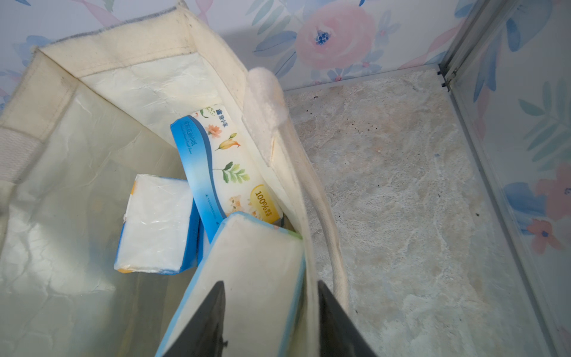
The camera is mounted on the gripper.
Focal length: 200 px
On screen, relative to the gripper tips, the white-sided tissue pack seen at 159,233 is higher.
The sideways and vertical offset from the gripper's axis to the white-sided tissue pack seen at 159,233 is 12 cm left and 5 cm down.
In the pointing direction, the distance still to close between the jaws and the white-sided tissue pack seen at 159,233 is 10 cm.
